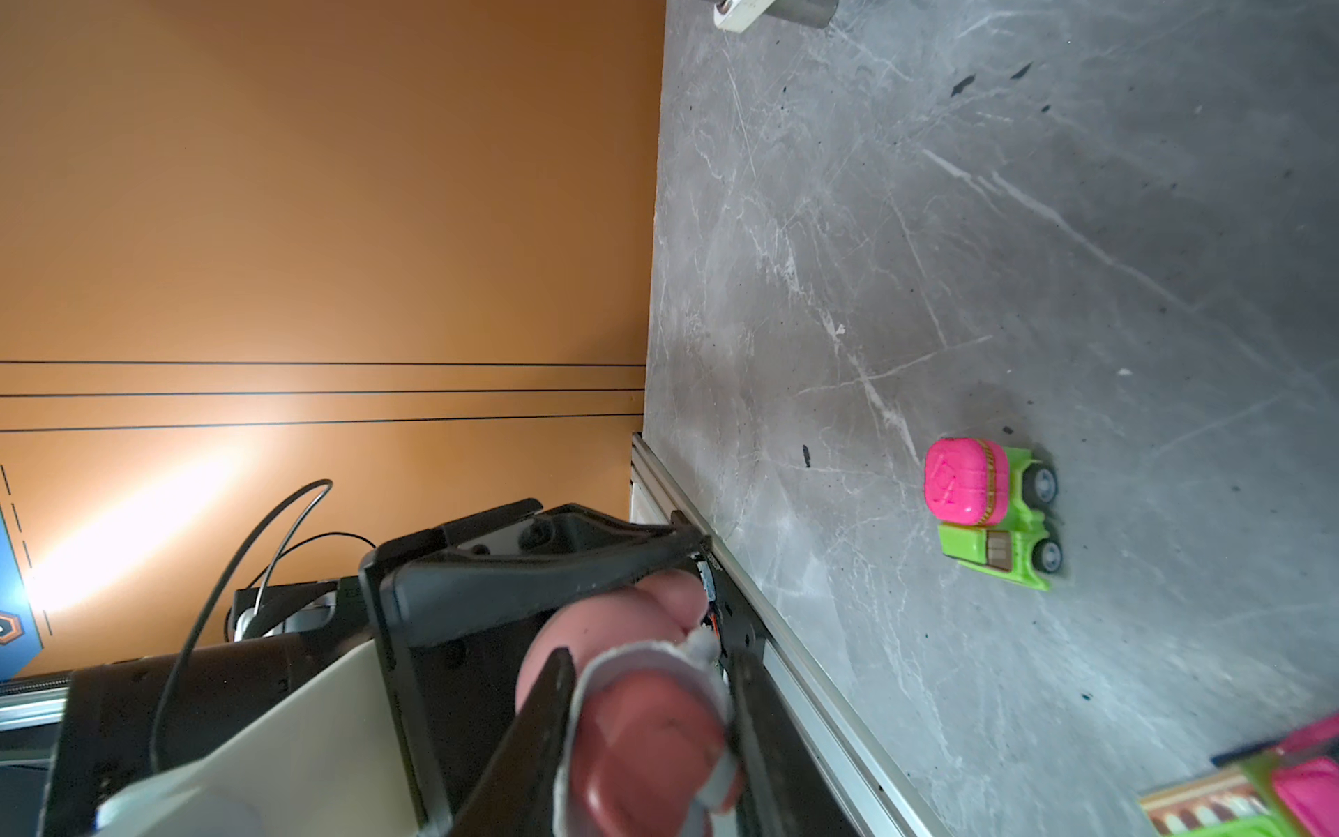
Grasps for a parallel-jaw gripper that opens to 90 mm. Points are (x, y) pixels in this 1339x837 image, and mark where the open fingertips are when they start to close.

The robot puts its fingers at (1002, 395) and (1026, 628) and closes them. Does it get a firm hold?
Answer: Yes

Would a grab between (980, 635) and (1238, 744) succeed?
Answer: No

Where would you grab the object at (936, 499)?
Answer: [[924, 444], [1130, 609]]

